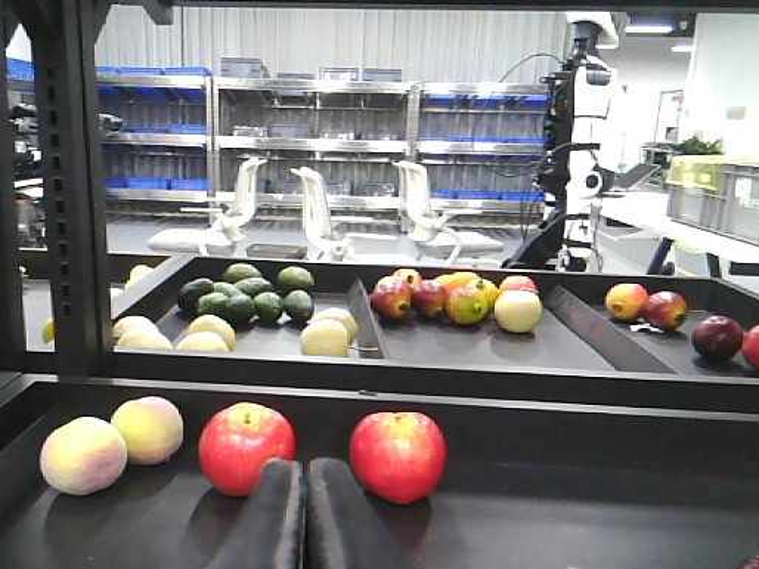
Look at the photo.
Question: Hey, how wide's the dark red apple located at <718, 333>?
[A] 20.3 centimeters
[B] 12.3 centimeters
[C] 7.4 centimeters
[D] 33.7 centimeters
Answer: [C] 7.4 centimeters

